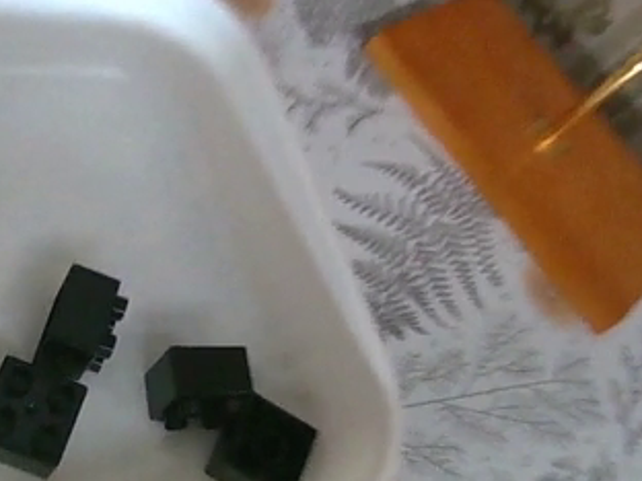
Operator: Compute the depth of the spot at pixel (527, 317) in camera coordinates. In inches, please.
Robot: 17.3 in
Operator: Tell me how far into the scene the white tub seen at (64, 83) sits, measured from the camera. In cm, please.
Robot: 36.0 cm
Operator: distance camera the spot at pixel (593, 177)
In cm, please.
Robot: 50.1 cm
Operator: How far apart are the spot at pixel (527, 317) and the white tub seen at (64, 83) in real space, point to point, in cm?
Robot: 26.7 cm
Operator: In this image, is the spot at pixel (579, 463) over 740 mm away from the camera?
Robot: no
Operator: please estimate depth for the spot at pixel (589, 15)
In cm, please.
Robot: 58.3 cm
